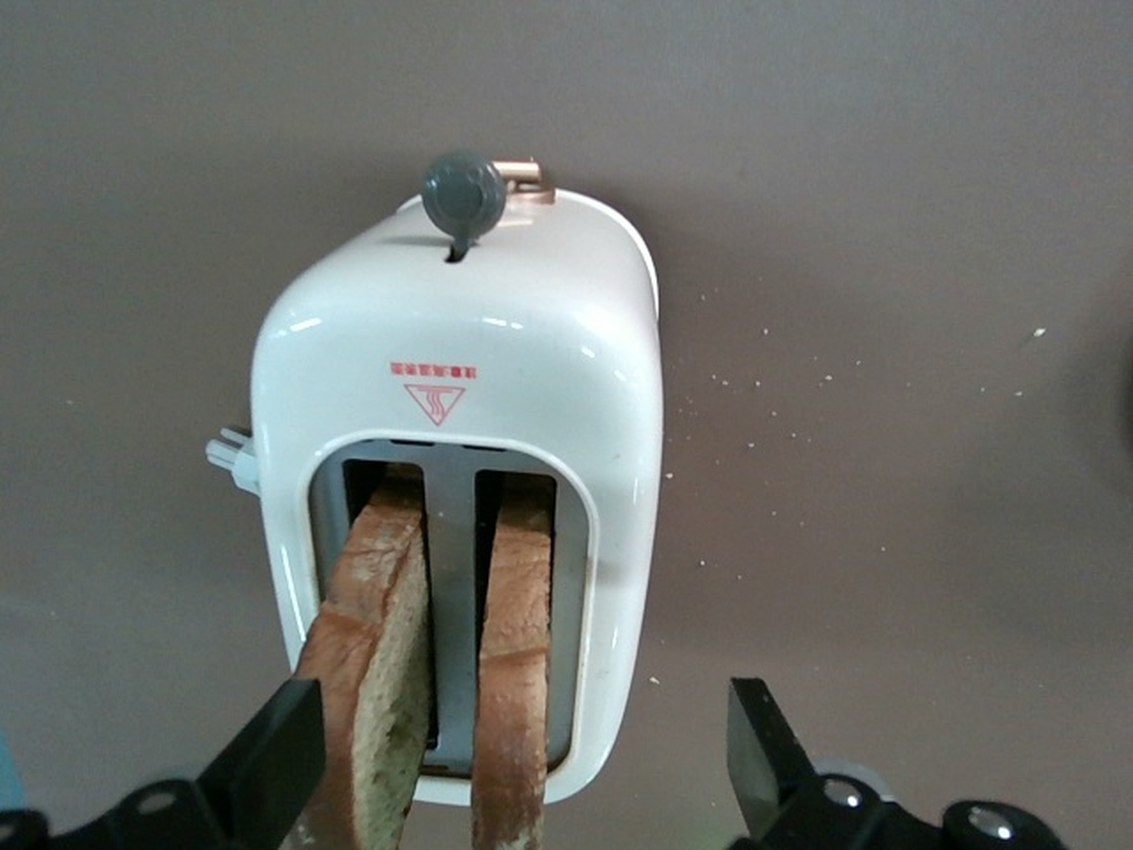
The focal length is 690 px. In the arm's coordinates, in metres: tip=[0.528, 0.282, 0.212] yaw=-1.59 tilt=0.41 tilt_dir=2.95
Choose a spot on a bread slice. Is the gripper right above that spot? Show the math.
Bread slice: pixel (508, 744)
Where the gripper would land: (543, 600)
Gap right in the image ≈ -0.006 m
Gap up in the image ≈ -0.016 m
Image right, in the arm's axes = (cos(yaw), sin(yaw)) = (cos(-1.59), sin(-1.59)) = (-0.019, -1.000)
Image up, in the arm's axes = (-sin(yaw), cos(yaw)) = (1.000, -0.019)
Move = gap right × image right + gap up × image up = -0.006 × (-0.019, -1.000) + (-0.016) × (1.000, -0.019) = (-0.016, 0.006) m
New position = tip + move = (0.528, 0.282) + (-0.016, 0.006) = (0.512, 0.288) m
Length of the move = √((-0.016)² + 0.006²) = 0.017 m
Lined up (within 0.02 m)? 0.017 < 0.02, so yes
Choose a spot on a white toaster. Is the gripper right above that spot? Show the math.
White toaster: pixel (508, 358)
Where the gripper would land: (543, 600)
Gap right in the image ≈ -0.011 m
Gap up in the image ≈ 0.061 m
Image right, in the arm's axes = (cos(yaw), sin(yaw)) = (cos(-1.59), sin(-1.59)) = (-0.019, -1.000)
Image up, in the arm's axes = (-sin(yaw), cos(yaw)) = (1.000, -0.019)
Move = gap right × image right + gap up × image up = -0.011 × (-0.019, -1.000) + 0.061 × (1.000, -0.019) = (0.061, 0.010) m
New position = tip + move = (0.528, 0.282) + (0.061, 0.010) = (0.589, 0.292) m
Length of the move = √(0.061² + 0.010²) = 0.062 m
Lined up (within 0.02 m)? 0.062 ≥ 0.02, so no
